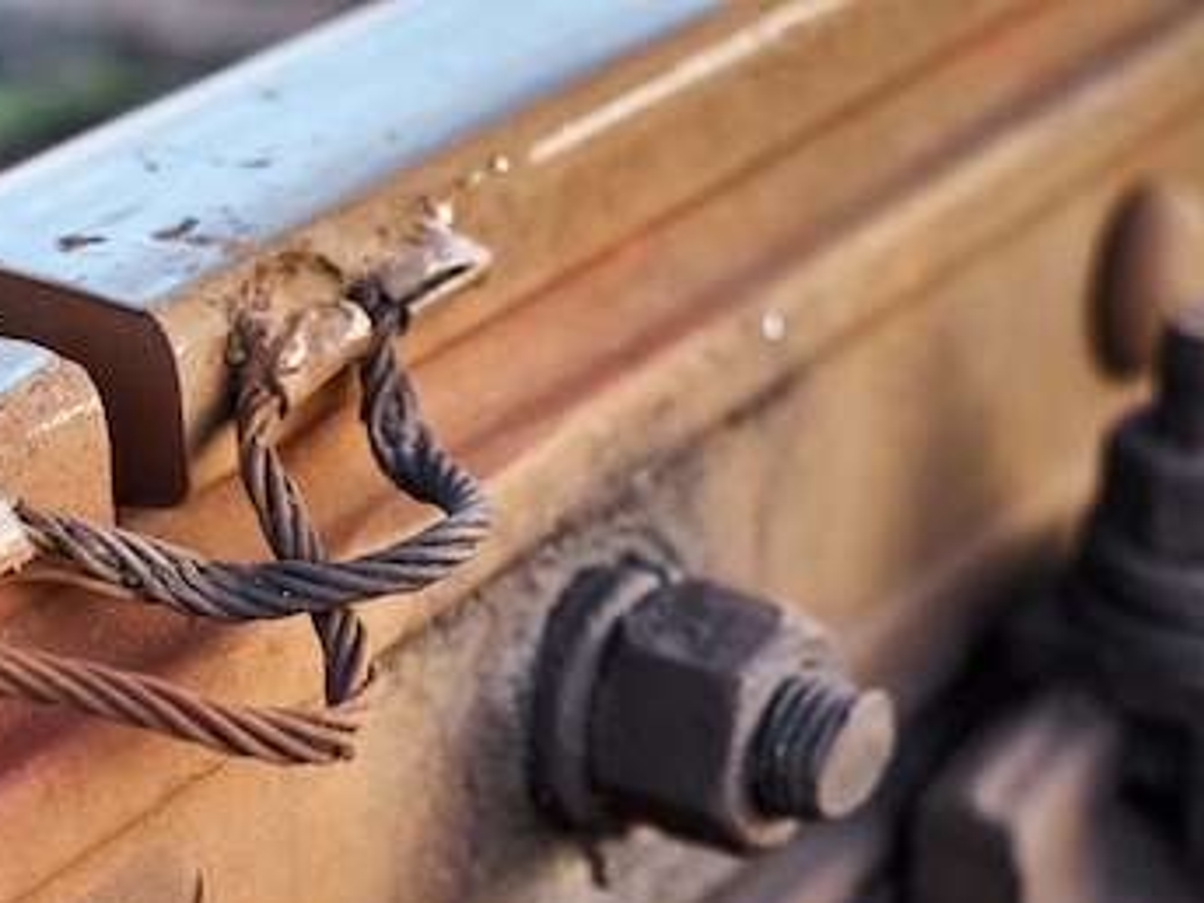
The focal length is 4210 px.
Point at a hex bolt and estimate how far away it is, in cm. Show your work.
Position in the image: (698, 712)
Endpoints: (540, 673), (887, 761)
Size in the image = √((887 − 540)² + (761 − 673)²) = 358 px
True size ≈ 6.0 cm
Distance from the camera = focal length × true size / size in the image = 4210 × 6.0 / 358 = 70.6 cm
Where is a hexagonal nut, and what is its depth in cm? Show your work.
Position in the image: (698, 708)
Endpoints: (663, 827), (729, 589)
Size in the image = √((729 − 663)² + (827 − 589)²) = 247 px
True size ≈ 4.1 cm
Distance from the camera = focal length × true size / size in the image = 4210 × 4.1 / 247 = 69.9 cm
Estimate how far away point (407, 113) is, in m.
0.703
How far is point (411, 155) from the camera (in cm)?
68.5
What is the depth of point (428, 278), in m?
0.665
